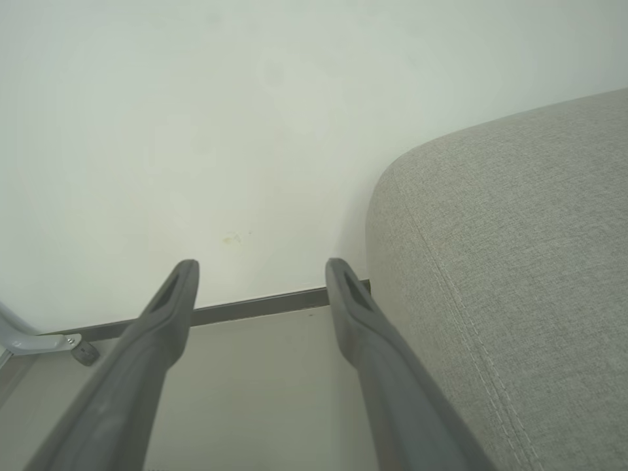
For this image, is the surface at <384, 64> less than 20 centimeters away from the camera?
No
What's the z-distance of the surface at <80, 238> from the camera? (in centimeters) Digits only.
55.0
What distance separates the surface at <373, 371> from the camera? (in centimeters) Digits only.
7.1
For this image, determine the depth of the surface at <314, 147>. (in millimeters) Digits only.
464
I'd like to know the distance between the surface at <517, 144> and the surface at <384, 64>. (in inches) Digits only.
7.3
